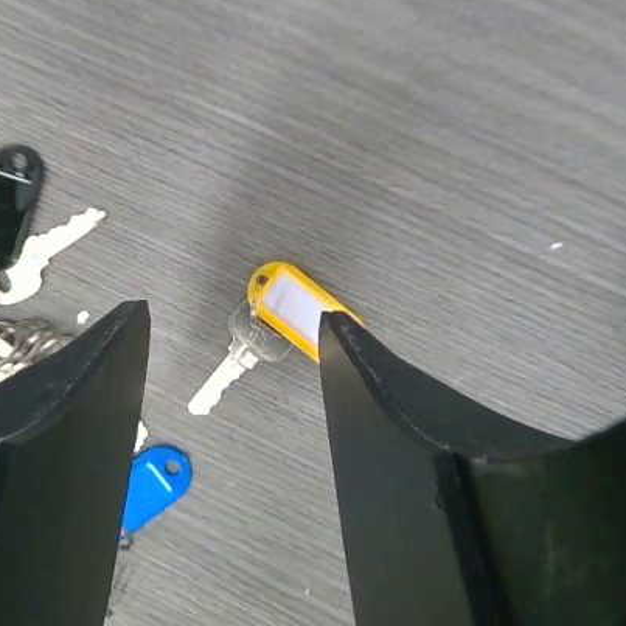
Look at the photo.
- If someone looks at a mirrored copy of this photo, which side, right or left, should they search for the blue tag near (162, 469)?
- right
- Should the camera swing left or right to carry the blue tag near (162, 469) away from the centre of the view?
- right
